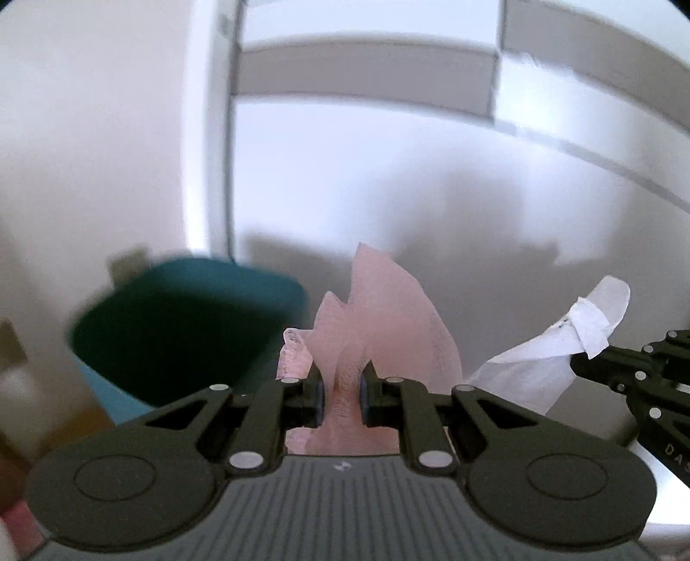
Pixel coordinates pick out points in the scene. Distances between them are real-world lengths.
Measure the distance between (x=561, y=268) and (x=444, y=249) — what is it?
184 mm

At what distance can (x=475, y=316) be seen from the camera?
0.479m

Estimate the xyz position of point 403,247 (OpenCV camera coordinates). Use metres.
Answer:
(0.080, -0.063, 0.491)

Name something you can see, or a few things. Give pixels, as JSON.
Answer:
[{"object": "crumpled pink tissue", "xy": [380, 328]}, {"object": "dark teal bin", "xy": [181, 332]}, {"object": "white tissue", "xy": [556, 354]}]

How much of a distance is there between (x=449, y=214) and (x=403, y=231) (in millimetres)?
76

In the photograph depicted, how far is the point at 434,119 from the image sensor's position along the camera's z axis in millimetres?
392

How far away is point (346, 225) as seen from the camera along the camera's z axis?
1.697ft

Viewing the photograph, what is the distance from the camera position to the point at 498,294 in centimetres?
45.0

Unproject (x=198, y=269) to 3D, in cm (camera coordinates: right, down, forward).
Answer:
(-21.3, -2.6, 40.8)

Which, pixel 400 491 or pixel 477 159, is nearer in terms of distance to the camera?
pixel 400 491

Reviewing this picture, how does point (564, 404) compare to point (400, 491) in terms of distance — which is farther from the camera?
point (564, 404)

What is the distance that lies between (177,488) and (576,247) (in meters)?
0.493

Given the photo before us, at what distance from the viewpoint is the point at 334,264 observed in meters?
0.556

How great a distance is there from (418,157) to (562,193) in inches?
8.41

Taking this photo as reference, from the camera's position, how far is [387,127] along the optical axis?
16.58 inches

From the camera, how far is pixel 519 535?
0.118ft

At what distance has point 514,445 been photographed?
61 mm

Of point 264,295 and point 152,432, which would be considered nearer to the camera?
point 152,432
